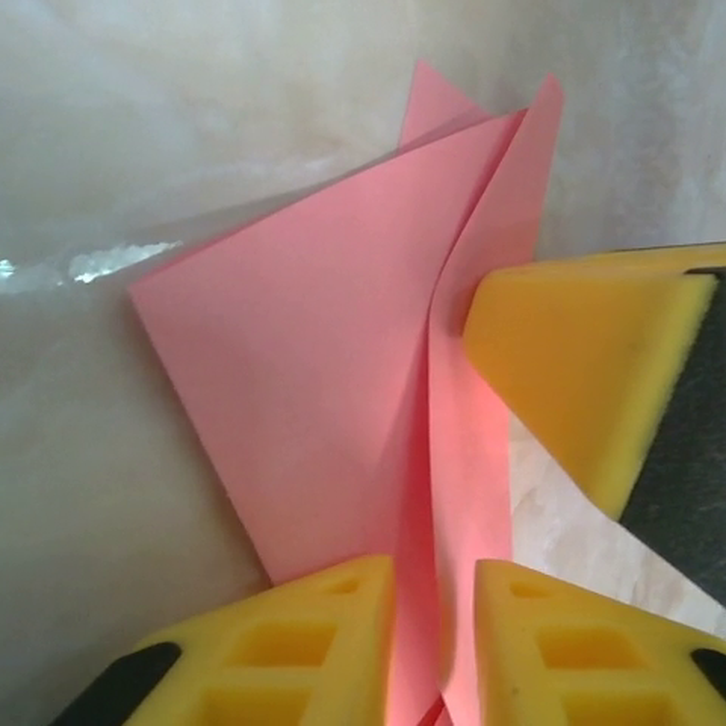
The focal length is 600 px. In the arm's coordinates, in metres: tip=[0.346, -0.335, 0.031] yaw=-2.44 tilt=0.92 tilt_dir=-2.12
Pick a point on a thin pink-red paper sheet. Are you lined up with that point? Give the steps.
Thin pink-red paper sheet: at (306, 331)
Spot straight below the gripper: (376, 557)
Error right in the picture ≈ -0.013 m
Error up in the picture ≈ 0.040 m
Picture right, in the arm's axes = (cos(yaw), sin(yaw)) = (cos(-2.44), sin(-2.44)) = (-0.764, -0.645)
Picture up, in the arm's axes = (-sin(yaw), cos(yaw)) = (0.645, -0.764)
Move = error right × picture right + error up × picture up = -0.013 × (-0.764, -0.645) + 0.040 × (0.645, -0.764) = (0.036, -0.022) m
Target = tip + move = (0.346, -0.335) + (0.036, -0.022) = (0.382, -0.357) m
Length of the move = √(0.036² + (-0.022)²) = 0.042 m
Lined up (within 0.02 m)? 0.042 ≥ 0.02, so no
